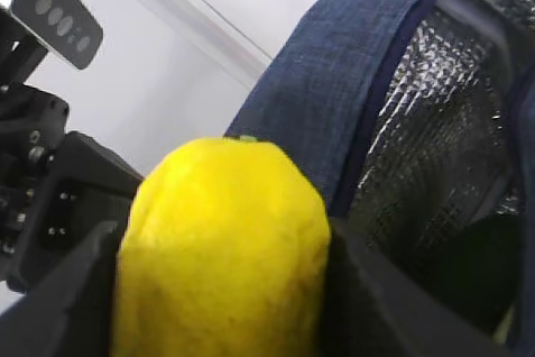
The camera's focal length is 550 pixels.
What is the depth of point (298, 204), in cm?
10.5
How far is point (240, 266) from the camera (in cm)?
9.5
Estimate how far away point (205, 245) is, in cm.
9.6
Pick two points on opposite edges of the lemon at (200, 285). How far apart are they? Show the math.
True size ≈ 3.9 cm
Endpoints: (115, 280), (321, 294)
Size in the image = sqrt((321 - 115)^2 + (294 - 280)^2) = 206 px
